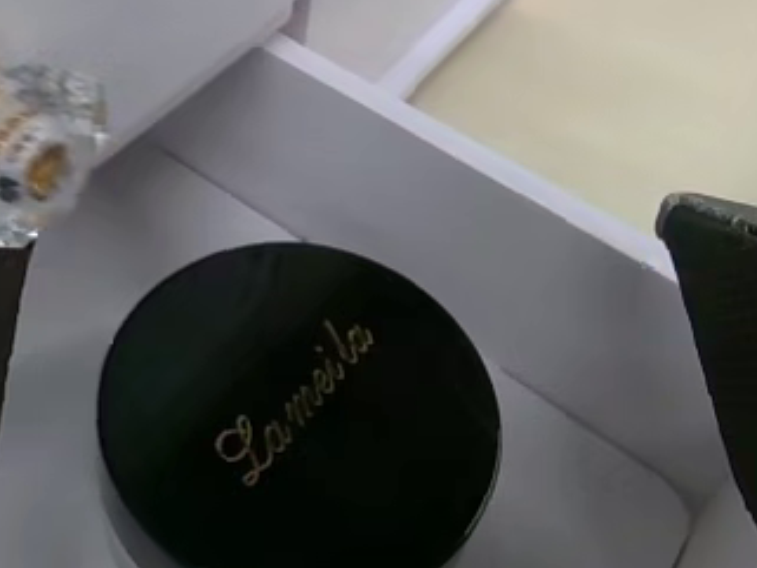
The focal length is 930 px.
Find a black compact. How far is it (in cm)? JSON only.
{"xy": [298, 444], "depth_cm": 10.3}
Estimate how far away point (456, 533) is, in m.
0.099
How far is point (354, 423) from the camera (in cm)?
10.6
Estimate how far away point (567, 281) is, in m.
0.135
